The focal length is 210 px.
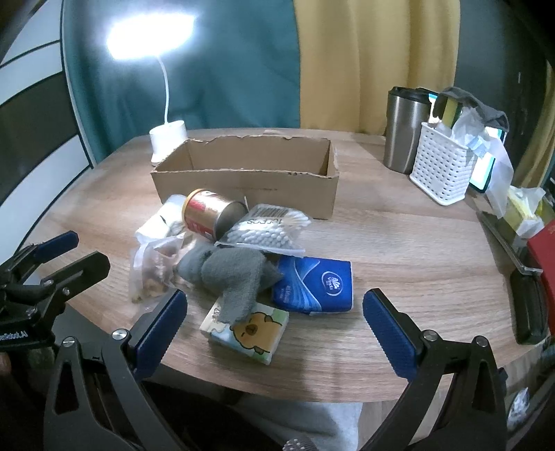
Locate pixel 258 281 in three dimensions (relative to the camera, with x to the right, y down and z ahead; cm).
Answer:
(-1.3, 4.2, 16.0)

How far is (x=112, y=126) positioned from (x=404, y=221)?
34.59 inches

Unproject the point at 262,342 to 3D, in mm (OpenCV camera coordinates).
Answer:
(-11, 89, 148)

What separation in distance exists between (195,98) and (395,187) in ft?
1.872

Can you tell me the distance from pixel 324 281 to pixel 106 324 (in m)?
0.249

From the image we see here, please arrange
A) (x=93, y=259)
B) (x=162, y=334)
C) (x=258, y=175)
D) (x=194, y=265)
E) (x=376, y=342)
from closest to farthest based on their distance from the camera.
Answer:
1. (x=162, y=334)
2. (x=93, y=259)
3. (x=376, y=342)
4. (x=194, y=265)
5. (x=258, y=175)

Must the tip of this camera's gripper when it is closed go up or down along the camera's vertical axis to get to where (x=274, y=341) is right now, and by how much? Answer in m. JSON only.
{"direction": "down", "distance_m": 0.053}

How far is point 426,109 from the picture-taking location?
0.252 metres

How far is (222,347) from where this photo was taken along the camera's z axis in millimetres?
163

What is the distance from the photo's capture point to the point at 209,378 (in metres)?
0.142

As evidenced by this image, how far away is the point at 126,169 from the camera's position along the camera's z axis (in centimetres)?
43.4

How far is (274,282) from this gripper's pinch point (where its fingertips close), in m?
0.061

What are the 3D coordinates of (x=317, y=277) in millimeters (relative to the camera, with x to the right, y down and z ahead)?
(39, 47, 193)

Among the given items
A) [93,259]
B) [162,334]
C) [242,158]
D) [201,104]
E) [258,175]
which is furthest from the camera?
[201,104]

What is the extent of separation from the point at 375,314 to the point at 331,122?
0.543 metres

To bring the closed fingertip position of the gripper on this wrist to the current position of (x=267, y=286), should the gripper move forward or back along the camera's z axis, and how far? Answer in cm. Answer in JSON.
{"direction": "forward", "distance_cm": 5.5}

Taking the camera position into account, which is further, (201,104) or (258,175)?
(201,104)

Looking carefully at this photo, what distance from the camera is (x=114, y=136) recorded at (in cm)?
55.1

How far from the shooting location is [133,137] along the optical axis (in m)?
0.628

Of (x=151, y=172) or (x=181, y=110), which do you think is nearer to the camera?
(x=151, y=172)

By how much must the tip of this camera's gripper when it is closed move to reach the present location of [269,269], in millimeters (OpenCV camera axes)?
(-7, 0, 55)

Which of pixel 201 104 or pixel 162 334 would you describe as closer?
pixel 162 334

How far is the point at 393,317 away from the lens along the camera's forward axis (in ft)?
0.248

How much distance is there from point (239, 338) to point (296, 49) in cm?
56.7

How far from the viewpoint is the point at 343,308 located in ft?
0.565

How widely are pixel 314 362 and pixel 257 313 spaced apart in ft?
0.211

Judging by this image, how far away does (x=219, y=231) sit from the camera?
217 mm
